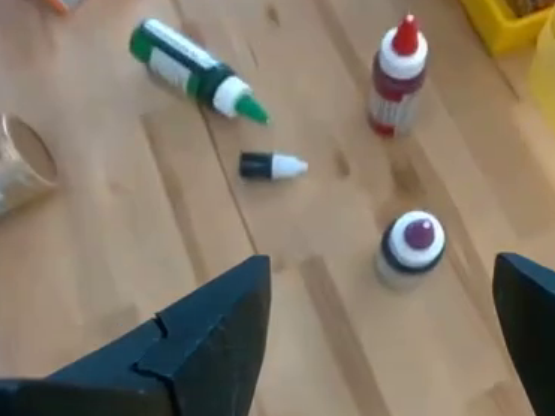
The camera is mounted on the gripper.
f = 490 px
> Left or right: where is the purple-capped bottle @ x=413, y=244 relative to the jaws?
Right.
> How far away does the purple-capped bottle @ x=413, y=244 sit from the point where this was shot (centimeters)? No need to be exact.
Around 25 centimetres.
